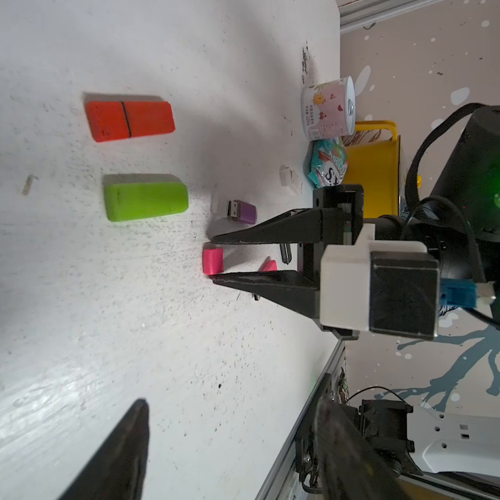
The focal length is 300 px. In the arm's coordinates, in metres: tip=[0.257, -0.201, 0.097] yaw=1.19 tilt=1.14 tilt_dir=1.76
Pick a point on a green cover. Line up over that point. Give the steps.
Green cover: pixel (132, 199)
Where the gripper would land: (72, 365)
Gap right in the image ≈ 0.023 m
Gap up in the image ≈ 0.074 m
Image right, in the arm's axes = (cos(yaw), sin(yaw)) = (cos(1.19), sin(1.19)) = (0.372, 0.928)
Image up, in the arm's axes = (-sin(yaw), cos(yaw)) = (-0.928, 0.372)
Move = gap right × image right + gap up × image up = 0.023 × (0.372, 0.928) + 0.074 × (-0.928, 0.372) = (-0.060, 0.049) m
Target = tip + move = (0.257, -0.201) + (-0.060, 0.049) = (0.197, -0.152) m
Length of the move = √((-0.060)² + 0.049²) = 0.077 m
Lined up to begin with (within 0.02 m)? 0.077 ≥ 0.02, so no
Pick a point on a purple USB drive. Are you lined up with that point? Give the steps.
Purple USB drive: pixel (240, 210)
Where the gripper would land: (72, 365)
Gap right in the image ≈ 0.143 m
Gap up in the image ≈ 0.083 m
Image right, in the arm's axes = (cos(yaw), sin(yaw)) = (cos(1.19), sin(1.19)) = (0.372, 0.928)
Image up, in the arm's axes = (-sin(yaw), cos(yaw)) = (-0.928, 0.372)
Move = gap right × image right + gap up × image up = 0.143 × (0.372, 0.928) + 0.083 × (-0.928, 0.372) = (-0.024, 0.164) m
Target = tip + move = (0.257, -0.201) + (-0.024, 0.164) = (0.233, -0.037) m
Length of the move = √((-0.024)² + 0.164²) = 0.166 m
Lined up (within 0.02 m)? 0.166 ≥ 0.02, so no
